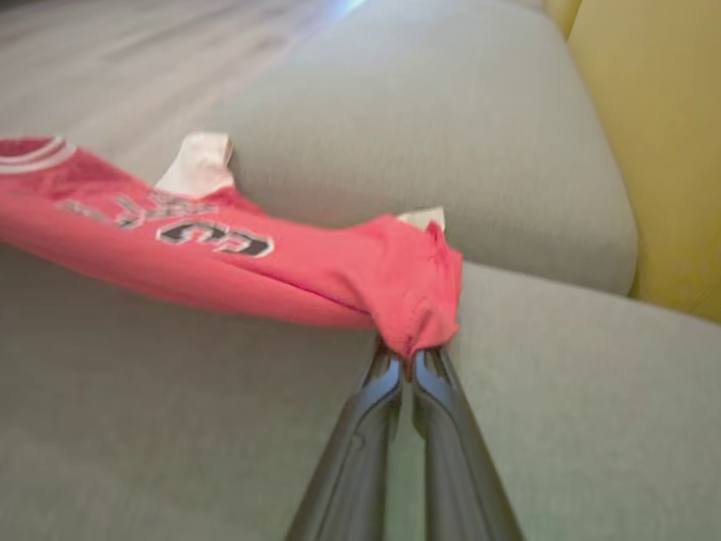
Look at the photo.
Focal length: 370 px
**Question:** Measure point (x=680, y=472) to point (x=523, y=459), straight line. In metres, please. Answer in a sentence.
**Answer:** The vector from point (x=680, y=472) to point (x=523, y=459) has a length of 0.091 metres.

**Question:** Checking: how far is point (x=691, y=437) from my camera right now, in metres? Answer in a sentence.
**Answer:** The distance between the lens and point (x=691, y=437) is 0.183 metres.

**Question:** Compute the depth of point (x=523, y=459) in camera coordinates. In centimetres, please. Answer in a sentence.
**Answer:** Point (x=523, y=459) lies at roughly 16.9 centimetres from the camera.

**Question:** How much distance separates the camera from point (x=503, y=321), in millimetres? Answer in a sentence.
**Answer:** In this image, the depth of point (x=503, y=321) is roughly 240 millimetres.

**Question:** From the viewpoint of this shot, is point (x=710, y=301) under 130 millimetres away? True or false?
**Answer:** False.

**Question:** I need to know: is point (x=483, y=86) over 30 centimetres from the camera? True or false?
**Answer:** True.

